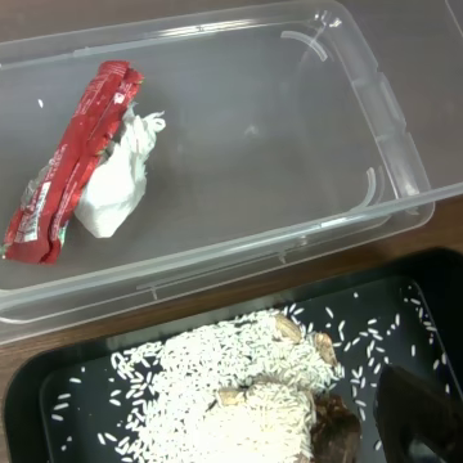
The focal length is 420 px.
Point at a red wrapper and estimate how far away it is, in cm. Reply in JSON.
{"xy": [32, 243], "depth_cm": 20.7}
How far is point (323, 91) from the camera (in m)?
0.300
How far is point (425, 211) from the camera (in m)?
0.283
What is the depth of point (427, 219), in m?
0.279
